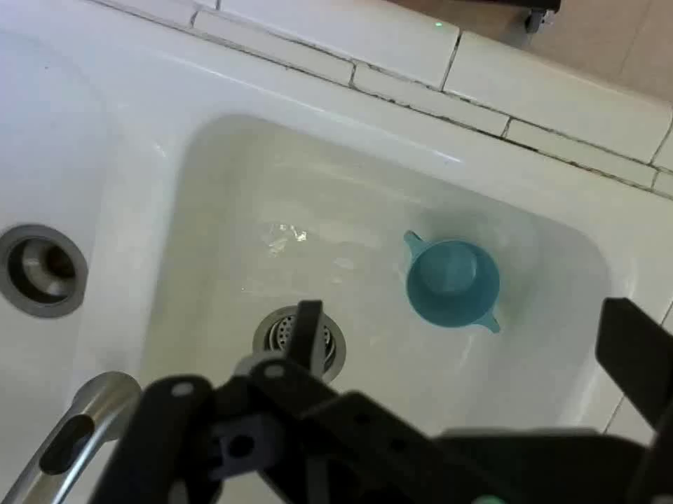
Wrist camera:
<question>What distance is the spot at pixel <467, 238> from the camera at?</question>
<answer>About 573 millimetres.</answer>
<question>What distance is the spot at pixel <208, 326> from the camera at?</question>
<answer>About 628 millimetres.</answer>
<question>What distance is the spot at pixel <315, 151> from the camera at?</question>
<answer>About 563 millimetres.</answer>
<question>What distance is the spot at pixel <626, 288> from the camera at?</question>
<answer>About 472 millimetres.</answer>
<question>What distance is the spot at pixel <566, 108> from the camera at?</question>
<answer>About 442 millimetres.</answer>
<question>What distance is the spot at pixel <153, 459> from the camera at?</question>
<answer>About 90 millimetres.</answer>
